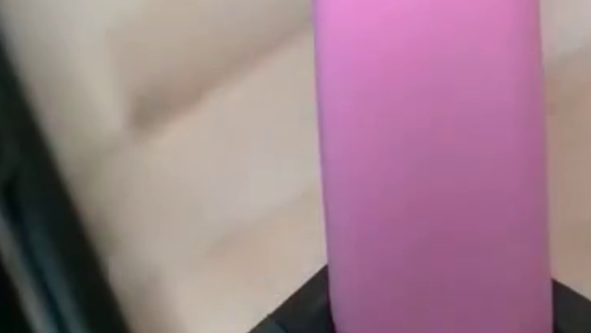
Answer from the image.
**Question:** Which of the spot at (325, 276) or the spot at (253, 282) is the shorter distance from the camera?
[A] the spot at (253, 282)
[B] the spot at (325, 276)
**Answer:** [B] the spot at (325, 276)

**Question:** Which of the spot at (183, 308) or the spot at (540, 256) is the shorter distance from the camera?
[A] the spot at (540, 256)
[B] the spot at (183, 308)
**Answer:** [A] the spot at (540, 256)

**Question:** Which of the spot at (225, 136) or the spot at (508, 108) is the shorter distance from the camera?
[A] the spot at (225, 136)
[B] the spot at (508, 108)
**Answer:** [B] the spot at (508, 108)

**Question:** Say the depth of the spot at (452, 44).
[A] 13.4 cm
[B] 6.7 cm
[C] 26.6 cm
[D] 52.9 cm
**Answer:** [B] 6.7 cm

